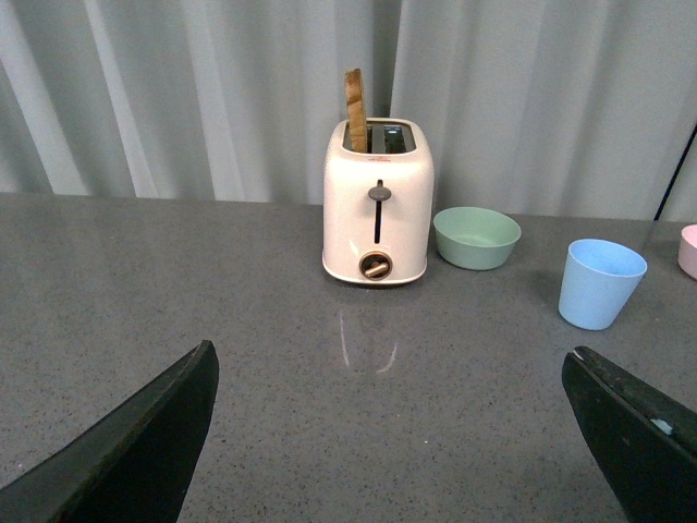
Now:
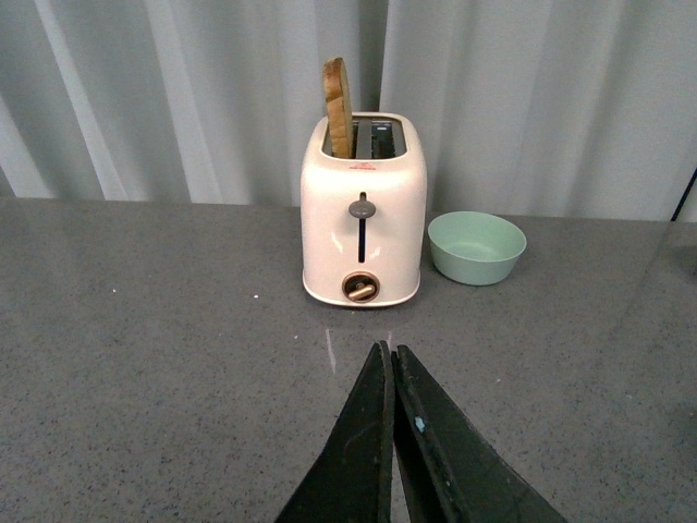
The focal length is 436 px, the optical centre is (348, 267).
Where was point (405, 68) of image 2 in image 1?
[413, 79]
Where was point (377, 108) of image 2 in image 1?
[388, 114]
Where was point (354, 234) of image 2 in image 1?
[371, 217]
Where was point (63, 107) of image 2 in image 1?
[105, 112]
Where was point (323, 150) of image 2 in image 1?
[344, 146]
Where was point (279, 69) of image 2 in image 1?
[301, 79]
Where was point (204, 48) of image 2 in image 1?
[235, 60]
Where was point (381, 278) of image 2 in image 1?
[394, 257]
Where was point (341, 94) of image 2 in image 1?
[360, 98]
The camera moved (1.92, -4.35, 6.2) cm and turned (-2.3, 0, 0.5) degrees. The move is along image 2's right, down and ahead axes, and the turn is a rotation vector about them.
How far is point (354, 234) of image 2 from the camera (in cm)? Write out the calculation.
Match in image 1: (371, 217)
Lens distortion: small
Without the rotation = (371, 217) rotated by (2.3, 0, -0.5) degrees = (371, 199)
Parallax in y = 199 - 234 = -35 px
Pixels from centre = 199 - 267 = -68 px
Depth = (focal length * move down - pixels from centre * move ahead) / parallax = (436 * (-4.35) - (-68) * 6.2) / (-35) = (-1896.6 - (-421.6)) / (-35) = -1475 / (-35) = 42.1 cm
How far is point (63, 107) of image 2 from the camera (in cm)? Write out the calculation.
Match in image 1: (105, 112)
Lens distortion: small
Without the rotation = (105, 112) rotated by (2.3, 0, -0.5) degrees = (100, 94)
Parallax in x = 100 - 63 = 37 px
Pixels from centre = 100 - 348 = -248 px
Depth = (focal length * move right - pixels from centre * move ahead) / parallax = (436 * 1.92 - (-248) * 6.2) / 37 = (837.12 - (-1537.6)) / 37 = 2374.72 / 37 = 64.2 cm
